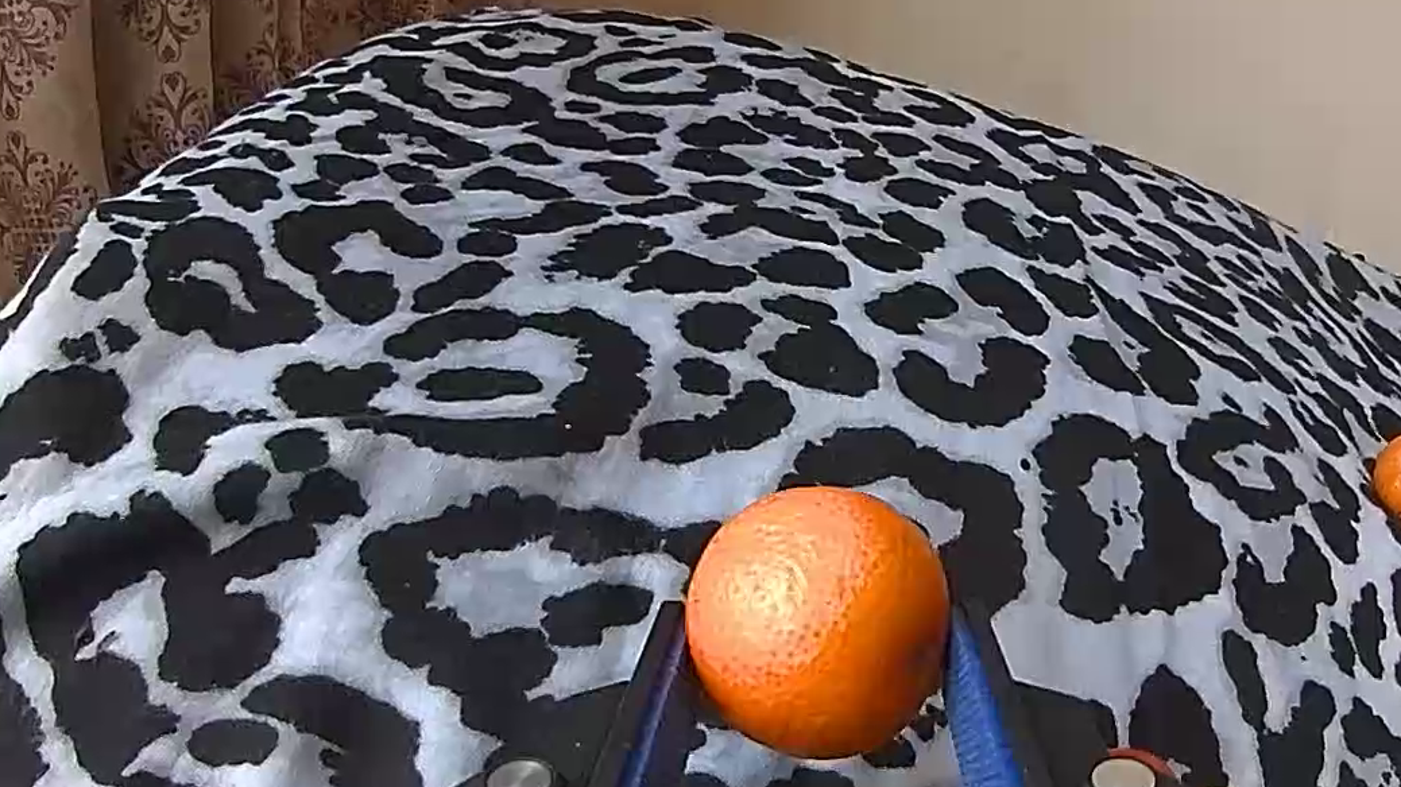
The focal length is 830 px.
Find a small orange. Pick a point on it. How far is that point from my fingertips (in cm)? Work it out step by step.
Where the fingertips would meet: at (817, 628), depth ≈ 13.1 cm
Small orange: at (817, 594), depth ≈ 10.3 cm
Ahead = object depth - fingertip depth = 10.3 - 13.1 = -2.8 cm
Right of the fingertips ≈ 0.0 cm
Down from the fingertips ≈ -1.2 cm
Total distance = √(ahead² + right² + down²) = √((-2.8)² + 0.0² + (-1.2)²) = 3.0 cm
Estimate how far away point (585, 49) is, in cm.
37.0
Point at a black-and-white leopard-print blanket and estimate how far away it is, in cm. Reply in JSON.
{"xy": [353, 442], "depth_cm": 16.5}
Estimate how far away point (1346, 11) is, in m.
0.87
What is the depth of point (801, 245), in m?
0.29
